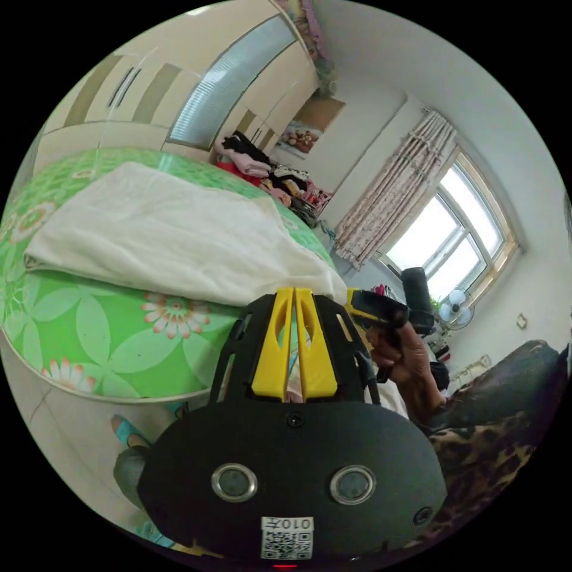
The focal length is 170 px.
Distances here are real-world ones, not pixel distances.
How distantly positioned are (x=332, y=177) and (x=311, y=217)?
800 millimetres

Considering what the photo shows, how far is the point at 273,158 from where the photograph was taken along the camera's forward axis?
2071mm

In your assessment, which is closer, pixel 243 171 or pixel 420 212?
pixel 243 171

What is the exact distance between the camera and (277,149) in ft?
6.51

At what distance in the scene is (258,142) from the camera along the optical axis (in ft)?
5.04

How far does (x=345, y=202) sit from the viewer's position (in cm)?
205.1

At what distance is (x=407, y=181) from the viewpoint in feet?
4.95

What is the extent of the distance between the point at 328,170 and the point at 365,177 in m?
0.55

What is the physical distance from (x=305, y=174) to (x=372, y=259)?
1491mm

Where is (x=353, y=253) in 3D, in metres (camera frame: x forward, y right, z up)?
(2.148, 0.896, 0.522)

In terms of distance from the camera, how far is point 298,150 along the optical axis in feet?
6.39

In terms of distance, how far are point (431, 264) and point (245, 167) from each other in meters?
3.08

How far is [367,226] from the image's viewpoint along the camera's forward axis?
189.8cm

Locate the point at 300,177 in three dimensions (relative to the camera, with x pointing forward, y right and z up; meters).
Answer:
(1.779, 0.157, 1.406)

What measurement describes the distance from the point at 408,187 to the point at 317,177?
1279 millimetres

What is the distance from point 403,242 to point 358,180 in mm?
1237

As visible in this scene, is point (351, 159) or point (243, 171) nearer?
point (243, 171)

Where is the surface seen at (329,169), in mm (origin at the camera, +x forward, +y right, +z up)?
(1988, 603, 1753)

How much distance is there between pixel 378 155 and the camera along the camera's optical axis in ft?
5.29

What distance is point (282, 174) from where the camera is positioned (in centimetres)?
174.5
